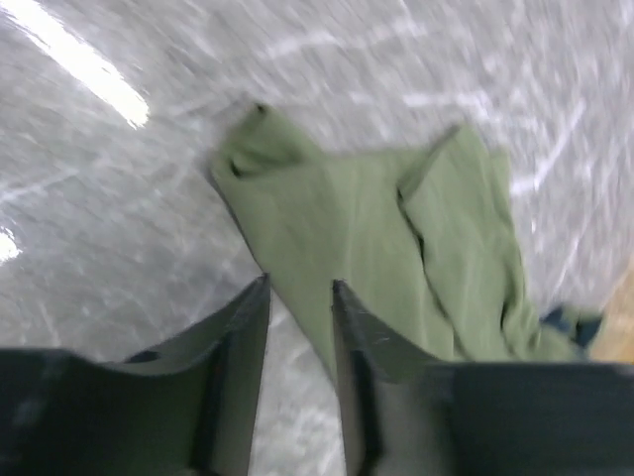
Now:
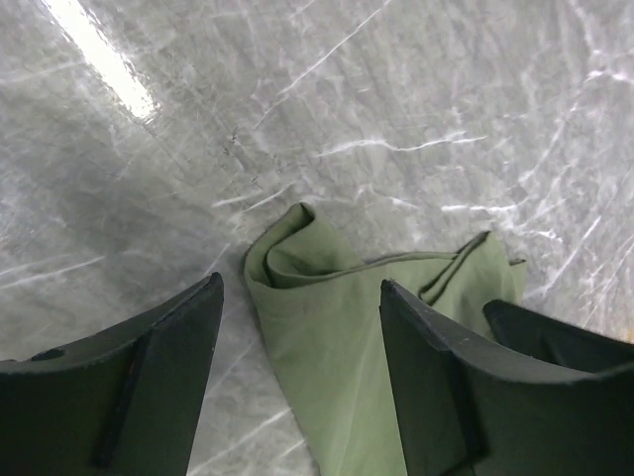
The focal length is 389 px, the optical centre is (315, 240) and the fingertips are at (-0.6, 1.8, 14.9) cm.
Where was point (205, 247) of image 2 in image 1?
[172, 155]
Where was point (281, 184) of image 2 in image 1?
[235, 89]
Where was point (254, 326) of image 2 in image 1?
[236, 229]
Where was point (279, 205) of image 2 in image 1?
[237, 110]
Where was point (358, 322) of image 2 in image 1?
[334, 215]
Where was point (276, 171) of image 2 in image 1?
[227, 75]
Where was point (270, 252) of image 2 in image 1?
[235, 153]
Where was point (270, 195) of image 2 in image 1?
[227, 101]
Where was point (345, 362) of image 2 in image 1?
[329, 253]
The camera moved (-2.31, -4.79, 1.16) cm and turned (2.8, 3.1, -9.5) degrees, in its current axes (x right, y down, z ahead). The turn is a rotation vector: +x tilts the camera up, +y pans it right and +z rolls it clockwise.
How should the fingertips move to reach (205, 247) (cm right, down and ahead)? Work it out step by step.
Match in image 1: (172, 155)
Lens distortion: small
Corrected for the turn = (172, 155) rotated by (-2.8, -3.1, 9.5) degrees = (164, 149)
Shift in y = 149 − 247 = -98 px
Pixels from centre = 149 − 240 = -91 px
Depth = (focal length × move down − pixels from centre × move ahead) ÷ shift = (389 × (-4.79) − (-91) × 1.16) ÷ (-98) = (-1863.31 − (-105.56)) ÷ (-98) = -1757.75 ÷ (-98) = 17.9 cm
Right of the camera = (x − centre x) × depth ÷ focal length = (205 − 315) × 17.9 ÷ 389 = -5.1 cm
Down from the camera = (y − centre y) × depth ÷ focal length = (247 − 240) × 17.9 ÷ 389 = 0.3 cm
Offset = (right, down, depth) − fingertips = (-5.1, 0.3, 17.9) − (-0.6, 1.8, 14.9) = (-4.5, -1.5, 3.0) cm
Would closing now pinch that exact spot? no
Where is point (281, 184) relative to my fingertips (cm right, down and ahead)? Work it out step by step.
Match in image 1: (235, 89)
Lens distortion: small
Corrected for the turn = (235, 89) rotated by (-2.8, -3.1, 9.5) degrees = (239, 96)
Shift in y = 96 − 184 = -88 px
Pixels from centre = 96 − 240 = -144 px
Depth = (focal length × move down − pixels from centre × move ahead) ÷ shift = (389 × (-4.79) − (-144) × 1.16) ÷ (-88) = (-1863.31 − (-167.04)) ÷ (-88) = -1696.27 ÷ (-88) = 19.3 cm
Right of the camera = (x − centre x) × depth ÷ focal length = (281 − 315) × 19.3 ÷ 389 = -1.7 cm
Down from the camera = (y − centre y) × depth ÷ focal length = (184 − 240) × 19.3 ÷ 389 = -2.8 cm
Offset = (right, down, depth) − fingertips = (-1.7, -2.8, 19.3) − (-0.6, 1.8, 14.9) = (-1.1, -4.6, 4.4) cm
Would closing now pinch that exact spot? no
